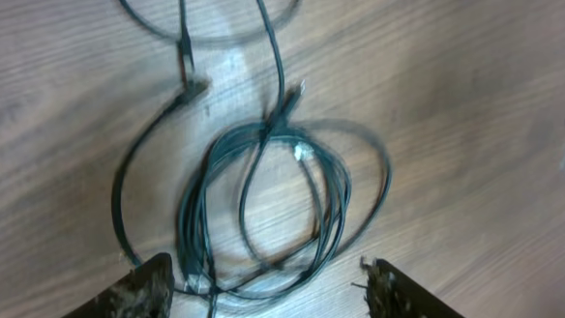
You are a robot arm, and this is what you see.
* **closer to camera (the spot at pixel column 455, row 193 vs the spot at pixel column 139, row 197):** the spot at pixel column 139, row 197
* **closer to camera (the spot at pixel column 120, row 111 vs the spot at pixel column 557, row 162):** the spot at pixel column 120, row 111
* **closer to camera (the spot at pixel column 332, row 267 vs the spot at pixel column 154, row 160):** the spot at pixel column 154, row 160
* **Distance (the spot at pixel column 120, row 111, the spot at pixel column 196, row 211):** 89 millimetres
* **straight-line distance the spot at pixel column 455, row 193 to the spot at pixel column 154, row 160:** 276 millimetres
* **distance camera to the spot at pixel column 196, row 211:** 237 millimetres
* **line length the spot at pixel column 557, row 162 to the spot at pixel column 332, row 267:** 278 millimetres
